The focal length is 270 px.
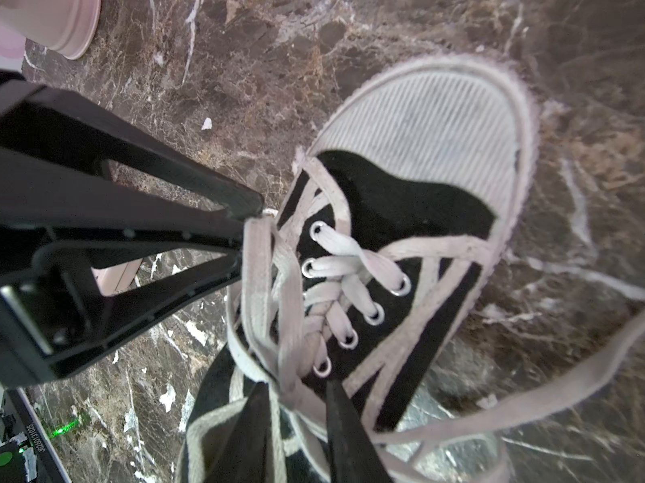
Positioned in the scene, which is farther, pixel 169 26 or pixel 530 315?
pixel 169 26

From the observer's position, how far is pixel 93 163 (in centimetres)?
8.8

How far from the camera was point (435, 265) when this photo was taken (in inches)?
3.92

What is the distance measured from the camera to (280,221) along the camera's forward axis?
126mm

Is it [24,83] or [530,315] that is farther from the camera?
[530,315]

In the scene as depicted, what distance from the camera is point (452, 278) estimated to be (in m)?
0.098

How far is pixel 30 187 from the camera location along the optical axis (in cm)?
5.5

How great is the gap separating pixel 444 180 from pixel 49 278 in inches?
4.84

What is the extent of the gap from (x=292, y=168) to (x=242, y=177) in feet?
0.131

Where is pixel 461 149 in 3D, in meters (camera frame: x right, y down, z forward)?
(0.047, -0.029, 0.098)

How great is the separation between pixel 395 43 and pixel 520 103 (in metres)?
0.079

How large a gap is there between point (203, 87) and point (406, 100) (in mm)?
164

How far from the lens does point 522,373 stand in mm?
126

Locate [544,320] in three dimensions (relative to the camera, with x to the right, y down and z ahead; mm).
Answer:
(92, 31, 123)

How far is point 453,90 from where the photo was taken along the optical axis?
0.099 metres

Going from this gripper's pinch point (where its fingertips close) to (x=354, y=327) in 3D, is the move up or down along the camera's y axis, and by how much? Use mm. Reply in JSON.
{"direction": "up", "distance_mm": 19}

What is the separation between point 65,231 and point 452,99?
0.396ft

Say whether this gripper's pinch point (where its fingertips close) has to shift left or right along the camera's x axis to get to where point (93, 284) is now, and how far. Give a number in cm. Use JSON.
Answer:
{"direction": "left", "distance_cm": 6.4}

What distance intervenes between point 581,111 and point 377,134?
0.266 ft

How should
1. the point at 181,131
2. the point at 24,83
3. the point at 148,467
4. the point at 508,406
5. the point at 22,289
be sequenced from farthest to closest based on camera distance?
the point at 148,467
the point at 181,131
the point at 508,406
the point at 24,83
the point at 22,289

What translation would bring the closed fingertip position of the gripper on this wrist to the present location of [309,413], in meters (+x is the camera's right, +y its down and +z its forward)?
(0.005, 0.007, 0.003)

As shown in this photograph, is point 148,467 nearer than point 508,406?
No

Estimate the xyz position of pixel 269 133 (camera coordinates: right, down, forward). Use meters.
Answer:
(-0.035, -0.066, 0.175)

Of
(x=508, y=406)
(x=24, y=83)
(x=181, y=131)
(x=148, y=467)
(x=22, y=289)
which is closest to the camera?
(x=22, y=289)

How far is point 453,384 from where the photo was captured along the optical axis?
136mm

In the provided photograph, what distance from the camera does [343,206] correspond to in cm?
11.7

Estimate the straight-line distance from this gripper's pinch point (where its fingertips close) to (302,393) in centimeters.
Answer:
0.5
